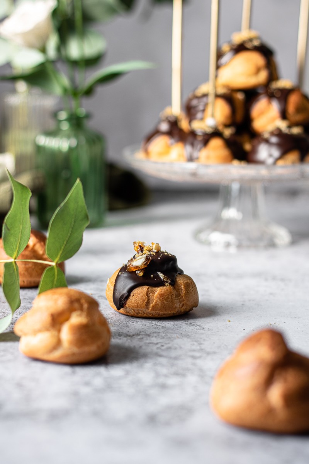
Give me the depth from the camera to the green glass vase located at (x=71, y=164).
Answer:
The camera is 0.798 m from the green glass vase located at (x=71, y=164).
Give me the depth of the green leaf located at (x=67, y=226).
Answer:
The camera is 0.536 m from the green leaf located at (x=67, y=226).
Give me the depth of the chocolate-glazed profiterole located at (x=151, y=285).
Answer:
The camera is 0.548 m from the chocolate-glazed profiterole located at (x=151, y=285).
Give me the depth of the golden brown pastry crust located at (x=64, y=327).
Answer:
The camera is 0.485 m from the golden brown pastry crust located at (x=64, y=327).
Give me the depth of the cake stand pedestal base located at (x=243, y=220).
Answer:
The camera is 0.776 m from the cake stand pedestal base located at (x=243, y=220).
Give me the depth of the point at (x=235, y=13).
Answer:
The camera is 0.986 m from the point at (x=235, y=13).
